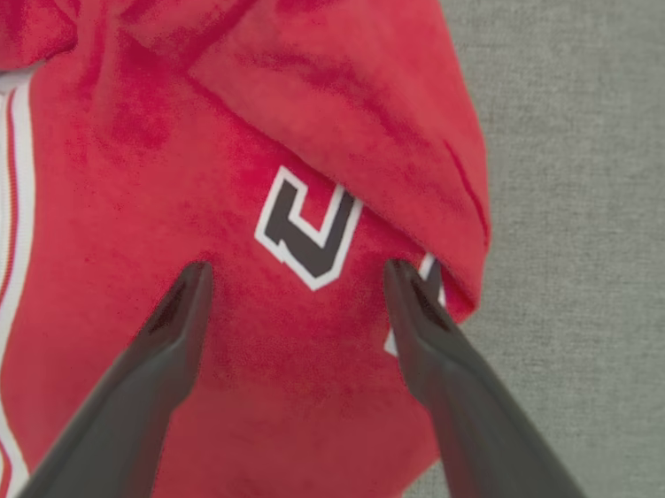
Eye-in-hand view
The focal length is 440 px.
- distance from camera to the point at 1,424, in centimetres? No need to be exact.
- The range from the camera to the point at 1,424 is 12 cm.
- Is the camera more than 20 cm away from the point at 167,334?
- no
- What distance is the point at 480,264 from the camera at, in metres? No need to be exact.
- The camera is separated from the point at 480,264 by 0.12 m.
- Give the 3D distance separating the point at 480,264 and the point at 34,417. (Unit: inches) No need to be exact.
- The point at 480,264 and the point at 34,417 are 5 in apart.
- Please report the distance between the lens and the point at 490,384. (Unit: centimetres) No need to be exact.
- The distance from the camera to the point at 490,384 is 8 cm.
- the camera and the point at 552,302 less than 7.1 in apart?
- yes
